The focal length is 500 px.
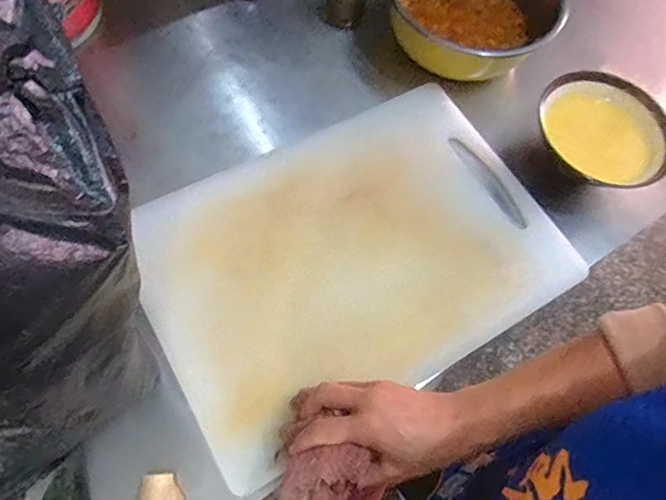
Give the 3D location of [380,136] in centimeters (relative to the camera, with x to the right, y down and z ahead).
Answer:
(6.2, -14.9, 65.2)

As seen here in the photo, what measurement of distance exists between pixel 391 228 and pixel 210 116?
28.5 cm

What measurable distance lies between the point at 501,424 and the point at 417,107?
438mm

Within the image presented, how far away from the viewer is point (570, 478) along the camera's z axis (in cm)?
26.2

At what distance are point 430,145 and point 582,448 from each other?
0.459 m

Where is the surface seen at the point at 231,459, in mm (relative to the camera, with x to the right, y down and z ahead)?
(-99, 205, 483)

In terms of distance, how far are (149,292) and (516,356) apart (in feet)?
3.831

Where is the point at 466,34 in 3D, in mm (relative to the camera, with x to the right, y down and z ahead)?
(192, -311, 720)

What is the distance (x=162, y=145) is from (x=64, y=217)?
1.509ft

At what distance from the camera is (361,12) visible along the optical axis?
731 millimetres

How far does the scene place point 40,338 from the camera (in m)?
0.228

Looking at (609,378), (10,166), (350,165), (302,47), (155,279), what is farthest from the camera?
(302,47)

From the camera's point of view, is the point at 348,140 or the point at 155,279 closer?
the point at 155,279

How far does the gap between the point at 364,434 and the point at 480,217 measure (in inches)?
13.34

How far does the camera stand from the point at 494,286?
59.2 centimetres

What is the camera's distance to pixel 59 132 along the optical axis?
225mm

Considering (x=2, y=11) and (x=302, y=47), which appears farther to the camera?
(x=302, y=47)

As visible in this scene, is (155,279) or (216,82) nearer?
(155,279)

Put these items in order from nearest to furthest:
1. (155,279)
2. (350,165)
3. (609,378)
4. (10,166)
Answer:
(10,166) < (609,378) < (155,279) < (350,165)

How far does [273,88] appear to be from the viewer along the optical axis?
67.4 cm

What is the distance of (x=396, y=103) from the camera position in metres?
0.682

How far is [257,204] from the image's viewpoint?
1.966 feet

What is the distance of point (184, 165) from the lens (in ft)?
2.089
